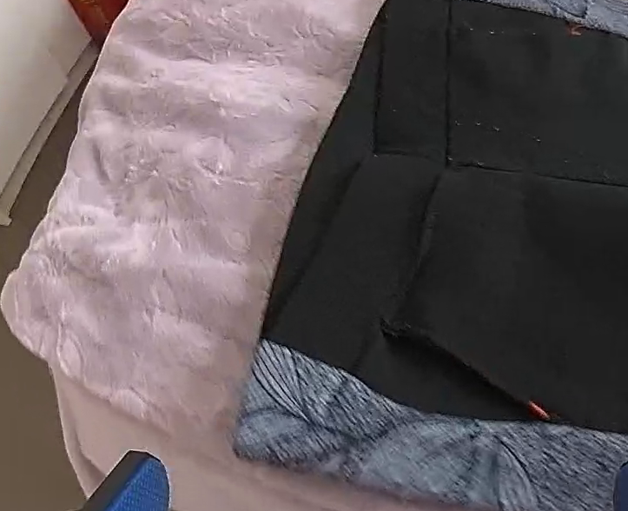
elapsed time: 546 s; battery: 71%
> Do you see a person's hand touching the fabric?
No, no hand is visible.
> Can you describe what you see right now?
A black piece of fabric with a patterned blue-grey border lies on a fluffy pale pink cover, with blue gripper tips at the bottom edge.
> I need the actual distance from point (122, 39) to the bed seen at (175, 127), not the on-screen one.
12.7 centimeters
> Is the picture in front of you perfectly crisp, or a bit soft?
A bit soft.
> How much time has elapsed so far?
546 seconds have elapsed.
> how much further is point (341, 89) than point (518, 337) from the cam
9.2 centimeters
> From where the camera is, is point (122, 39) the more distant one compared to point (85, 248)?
yes
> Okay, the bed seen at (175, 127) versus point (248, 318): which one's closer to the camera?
point (248, 318)
